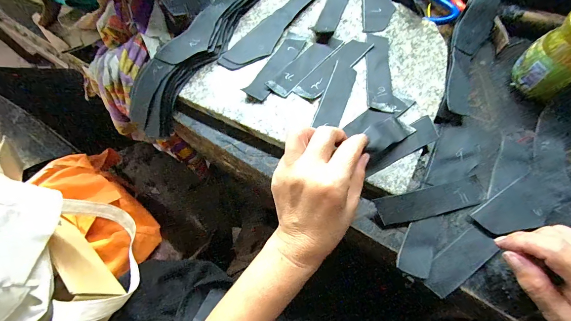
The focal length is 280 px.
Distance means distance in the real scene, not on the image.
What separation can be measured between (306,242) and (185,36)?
0.304 m

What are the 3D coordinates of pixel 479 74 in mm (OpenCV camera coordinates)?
(251, -111, 359)

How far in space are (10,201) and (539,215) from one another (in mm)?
541

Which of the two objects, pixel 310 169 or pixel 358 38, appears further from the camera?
pixel 358 38

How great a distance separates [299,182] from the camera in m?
0.243

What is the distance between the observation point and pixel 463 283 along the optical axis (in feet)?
0.865

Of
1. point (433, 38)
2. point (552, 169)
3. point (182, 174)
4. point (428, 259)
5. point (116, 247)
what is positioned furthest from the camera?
point (182, 174)

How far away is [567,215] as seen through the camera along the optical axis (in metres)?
0.279

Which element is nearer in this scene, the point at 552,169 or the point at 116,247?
the point at 552,169

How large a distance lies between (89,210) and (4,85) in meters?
0.625

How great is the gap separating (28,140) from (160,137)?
546 mm

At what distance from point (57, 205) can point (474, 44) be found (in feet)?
1.862

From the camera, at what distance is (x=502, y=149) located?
315mm

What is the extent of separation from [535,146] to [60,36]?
65.9 centimetres

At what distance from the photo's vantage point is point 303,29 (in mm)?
384

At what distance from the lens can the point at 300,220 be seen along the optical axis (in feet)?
0.815

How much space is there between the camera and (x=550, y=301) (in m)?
0.216

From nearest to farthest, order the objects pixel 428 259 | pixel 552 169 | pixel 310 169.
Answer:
pixel 310 169
pixel 428 259
pixel 552 169

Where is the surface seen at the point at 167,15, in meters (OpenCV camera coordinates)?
(-0.157, -0.193, 0.371)

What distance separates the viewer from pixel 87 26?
388 millimetres

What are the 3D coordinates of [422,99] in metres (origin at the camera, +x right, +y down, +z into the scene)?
(0.163, -0.073, 0.330)

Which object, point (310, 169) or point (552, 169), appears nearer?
point (310, 169)

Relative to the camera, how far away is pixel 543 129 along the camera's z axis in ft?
1.048
